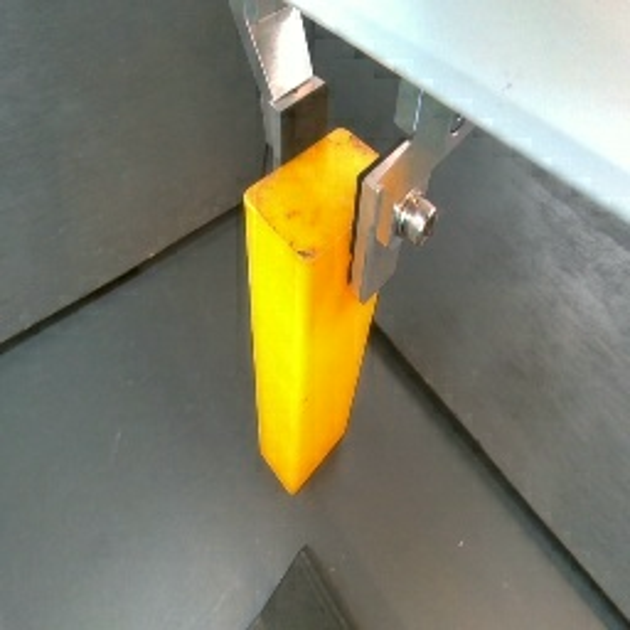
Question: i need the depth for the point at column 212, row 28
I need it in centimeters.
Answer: Around 31.5 cm.

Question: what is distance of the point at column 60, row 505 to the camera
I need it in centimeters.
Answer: Around 21.8 cm.

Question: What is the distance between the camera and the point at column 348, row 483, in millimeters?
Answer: Around 236 mm.

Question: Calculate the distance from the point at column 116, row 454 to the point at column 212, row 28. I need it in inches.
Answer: Around 10.1 in.

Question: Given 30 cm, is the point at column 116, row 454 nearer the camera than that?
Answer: Yes.

